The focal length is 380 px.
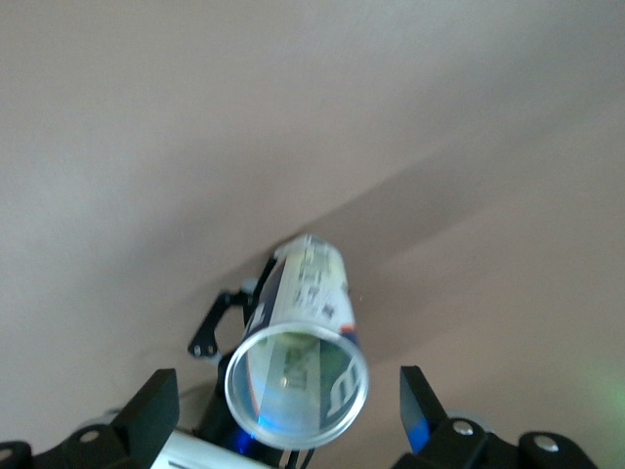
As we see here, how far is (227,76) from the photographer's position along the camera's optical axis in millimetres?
332

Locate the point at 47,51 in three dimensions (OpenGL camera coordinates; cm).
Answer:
(-22.8, 15.7, -31.9)

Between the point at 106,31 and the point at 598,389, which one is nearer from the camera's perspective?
the point at 106,31

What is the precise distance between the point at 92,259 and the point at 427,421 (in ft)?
1.263

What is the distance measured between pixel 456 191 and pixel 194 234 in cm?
26.9

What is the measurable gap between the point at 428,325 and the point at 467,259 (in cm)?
9.2

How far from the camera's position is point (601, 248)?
411mm

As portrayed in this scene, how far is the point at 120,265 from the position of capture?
1.296ft

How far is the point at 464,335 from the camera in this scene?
1.470 feet

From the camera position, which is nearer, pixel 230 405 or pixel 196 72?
pixel 230 405

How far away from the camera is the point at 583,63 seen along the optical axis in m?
0.338

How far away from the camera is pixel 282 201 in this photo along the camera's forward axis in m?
0.377

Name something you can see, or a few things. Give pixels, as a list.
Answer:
- can [299,367]

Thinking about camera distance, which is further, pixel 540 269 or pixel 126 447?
pixel 540 269

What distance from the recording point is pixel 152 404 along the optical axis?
4.91 inches

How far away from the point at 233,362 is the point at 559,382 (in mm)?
457

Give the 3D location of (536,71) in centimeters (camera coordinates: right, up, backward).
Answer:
(20.1, 14.9, -34.0)

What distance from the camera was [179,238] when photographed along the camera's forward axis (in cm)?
38.8
